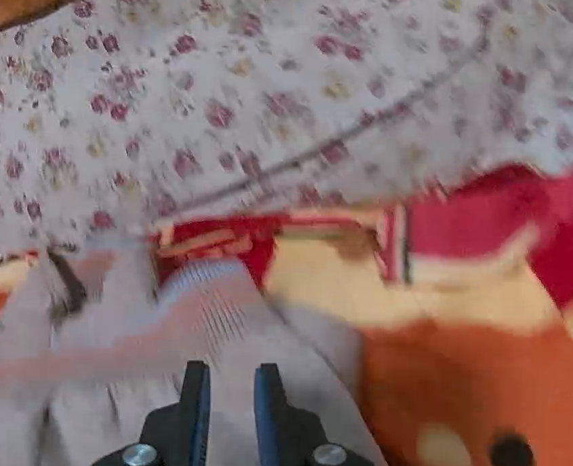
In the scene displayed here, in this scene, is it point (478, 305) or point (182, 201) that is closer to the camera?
point (478, 305)

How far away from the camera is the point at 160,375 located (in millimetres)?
205

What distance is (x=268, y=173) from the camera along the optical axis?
41.3 centimetres

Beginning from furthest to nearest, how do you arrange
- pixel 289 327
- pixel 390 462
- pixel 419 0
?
pixel 419 0
pixel 289 327
pixel 390 462

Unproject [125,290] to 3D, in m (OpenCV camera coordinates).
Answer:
(-0.116, 0.041, 0.285)

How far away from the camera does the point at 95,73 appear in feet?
1.399

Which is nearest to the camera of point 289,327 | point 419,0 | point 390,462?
point 390,462

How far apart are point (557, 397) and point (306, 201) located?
0.971ft

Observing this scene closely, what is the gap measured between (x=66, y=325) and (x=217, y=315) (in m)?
0.128

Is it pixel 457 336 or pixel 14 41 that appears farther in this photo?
pixel 14 41

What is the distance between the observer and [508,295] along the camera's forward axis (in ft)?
0.927

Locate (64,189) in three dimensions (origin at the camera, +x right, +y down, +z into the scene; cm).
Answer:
(-24.7, -5.3, 42.0)

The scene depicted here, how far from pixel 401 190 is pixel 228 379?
290 millimetres

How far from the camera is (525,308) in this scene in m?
0.270

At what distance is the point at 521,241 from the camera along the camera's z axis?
295 millimetres

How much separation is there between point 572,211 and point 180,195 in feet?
1.199

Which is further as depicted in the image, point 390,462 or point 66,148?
point 66,148

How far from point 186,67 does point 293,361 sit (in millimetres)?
345

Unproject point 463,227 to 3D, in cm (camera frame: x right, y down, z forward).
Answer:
(15.0, -0.7, 33.0)

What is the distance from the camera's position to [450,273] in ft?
1.018

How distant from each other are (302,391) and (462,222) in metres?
0.219

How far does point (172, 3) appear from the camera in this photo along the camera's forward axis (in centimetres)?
41.1

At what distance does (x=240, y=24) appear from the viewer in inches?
16.66
